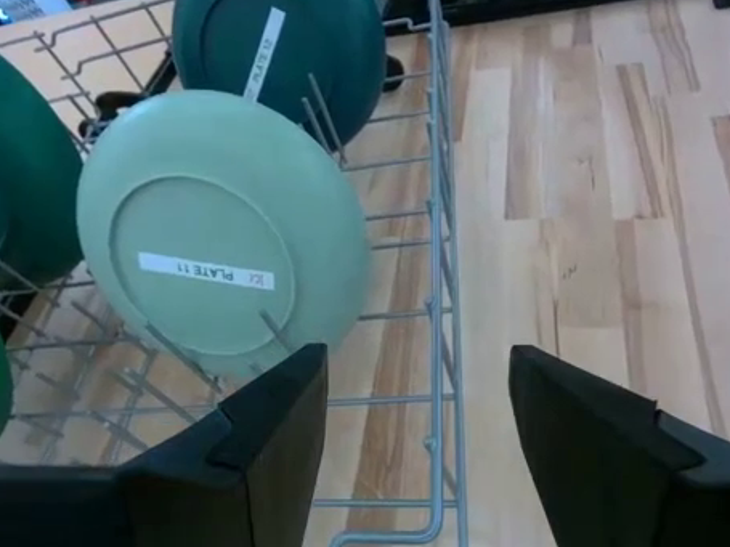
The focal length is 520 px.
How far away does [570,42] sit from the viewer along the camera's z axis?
57.6 cm

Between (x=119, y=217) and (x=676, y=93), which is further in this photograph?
(x=676, y=93)

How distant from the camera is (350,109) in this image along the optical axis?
459 millimetres

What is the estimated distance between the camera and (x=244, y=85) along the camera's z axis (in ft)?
1.499

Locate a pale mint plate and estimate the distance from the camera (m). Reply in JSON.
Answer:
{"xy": [222, 251], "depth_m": 0.303}

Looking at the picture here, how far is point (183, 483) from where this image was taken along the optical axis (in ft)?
0.152

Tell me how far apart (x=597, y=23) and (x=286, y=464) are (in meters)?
0.658

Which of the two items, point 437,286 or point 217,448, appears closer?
point 217,448

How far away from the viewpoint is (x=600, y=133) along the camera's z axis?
0.482m

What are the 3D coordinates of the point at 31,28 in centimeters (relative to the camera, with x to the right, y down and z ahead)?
(-73.1, -53.7, 113.9)

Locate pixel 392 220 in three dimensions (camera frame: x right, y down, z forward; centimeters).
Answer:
(2.5, -4.9, 48.9)

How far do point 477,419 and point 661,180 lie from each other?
0.259 meters

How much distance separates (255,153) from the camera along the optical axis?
281 mm

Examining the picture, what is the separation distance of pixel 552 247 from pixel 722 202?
5.27 inches

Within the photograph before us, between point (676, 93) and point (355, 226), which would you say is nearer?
point (355, 226)

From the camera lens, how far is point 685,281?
37.2 cm

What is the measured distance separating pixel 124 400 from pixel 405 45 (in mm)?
526

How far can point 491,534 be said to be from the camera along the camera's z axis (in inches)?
12.21
